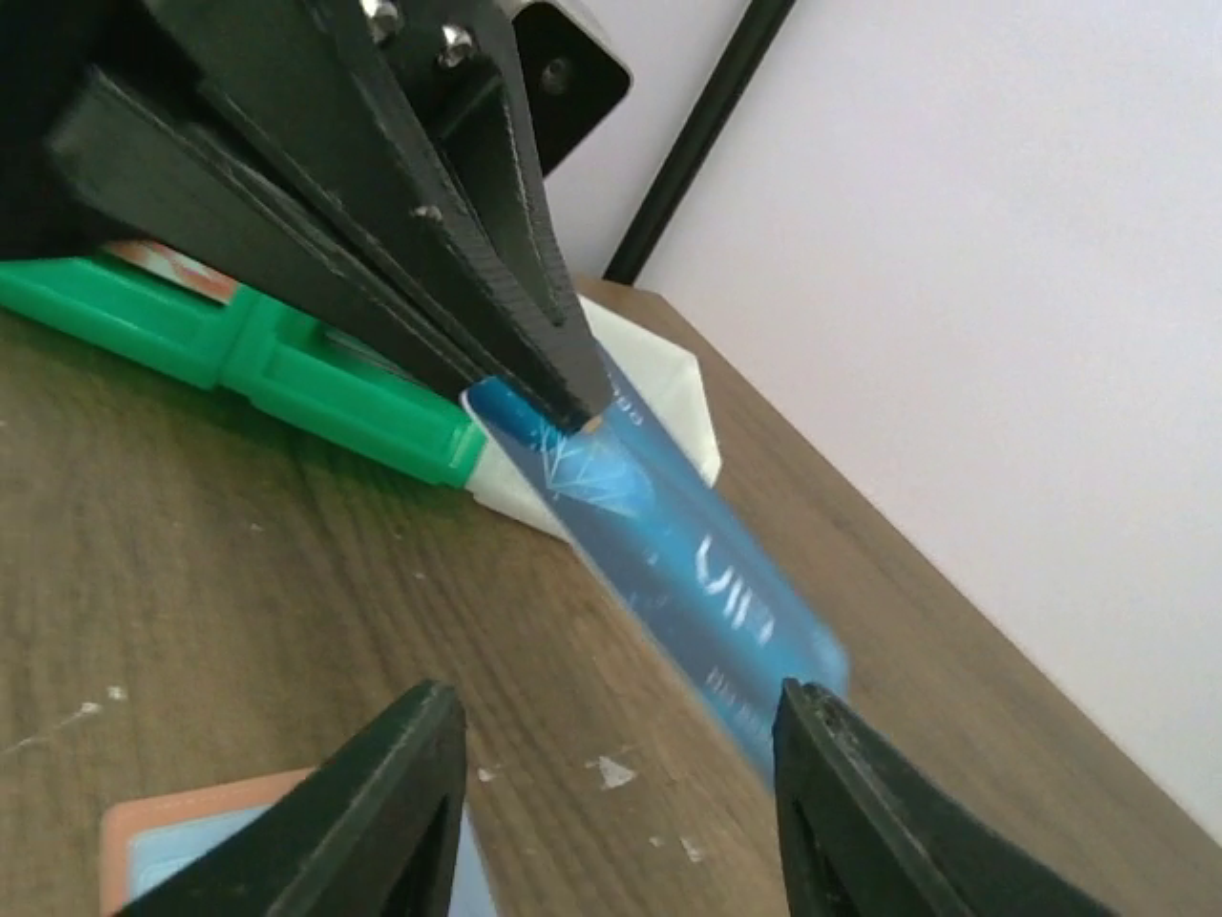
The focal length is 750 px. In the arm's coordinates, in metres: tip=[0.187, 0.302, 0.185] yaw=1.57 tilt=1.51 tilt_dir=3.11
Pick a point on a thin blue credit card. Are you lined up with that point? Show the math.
Thin blue credit card: pixel (621, 488)
Where the gripper would land if lowered straight down: below the image
Error right in the image ≈ -0.007 m
Error up in the image ≈ 0.031 m
Image right, in the arm's axes = (cos(yaw), sin(yaw)) = (cos(1.57), sin(1.57)) = (0.001, 1.000)
Image up, in the arm's axes = (-sin(yaw), cos(yaw)) = (-1.000, 0.001)
Move = error right * image right + error up * image up = -0.007 * (0.001, 1.000) + 0.031 * (-1.000, 0.001) = (-0.031, -0.007) m
New position = tip + move = (0.187, 0.302) + (-0.031, -0.007) = (0.156, 0.295) m
Distance to move = sqrt((-0.031)^2 + (-0.007)^2) = 0.032 m
Lined up (within 0.02 m)? 0.032 >= 0.02, so no
